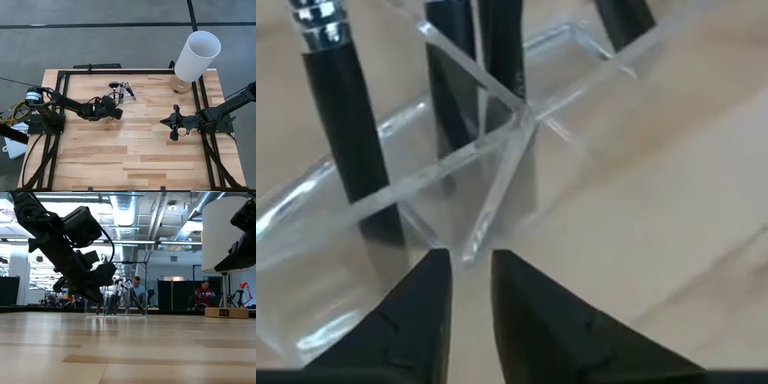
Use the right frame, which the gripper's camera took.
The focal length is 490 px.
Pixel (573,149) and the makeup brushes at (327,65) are four inches apart.
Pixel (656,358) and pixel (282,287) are four inches apart.
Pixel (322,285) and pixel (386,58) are four inches apart.
